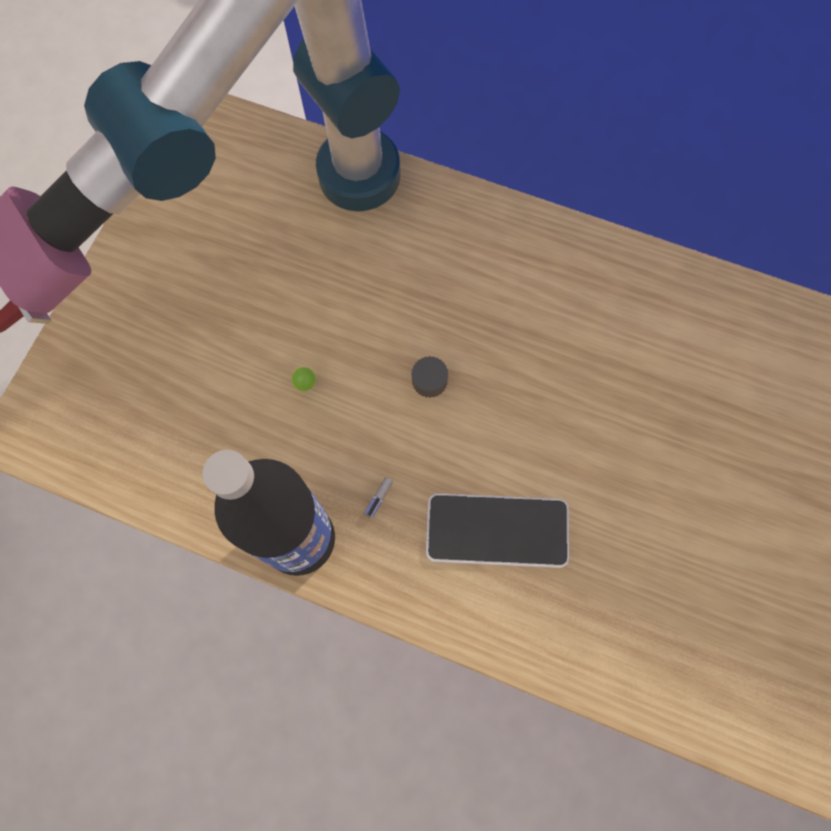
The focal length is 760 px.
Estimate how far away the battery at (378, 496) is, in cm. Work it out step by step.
Real size ~ 4.5 cm
Opposite edges: (368, 515), (389, 478)
Size in pixels = sqrt((389 - 368)**2 + (515 - 478)**2) = 43 px
Depth = focal length * real size / size in pixels = 760 * 4.5 / 43 = 79.5 cm
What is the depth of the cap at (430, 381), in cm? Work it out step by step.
Real size ~ 4.4 cm
Opposite edges: (430, 356), (430, 397)
Size in pixels = 397 - 356 = 41 px
Depth = focal length * real size / size in pixels = 760 * 4.4 / 41 = 81.6 cm
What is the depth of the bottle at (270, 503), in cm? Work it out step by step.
Real size ~ 7.3 cm
Opposite edges: (244, 550), (291, 468)
Size in pixels = sqrt((291 - 244)**2 + (550 - 468)**2) = 95 px
Depth = focal length * real size / size in pixels = 760 * 7.3 / 95 = 58.4 cm
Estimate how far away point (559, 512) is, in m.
0.785
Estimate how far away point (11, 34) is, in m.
2.173
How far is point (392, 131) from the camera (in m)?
1.317
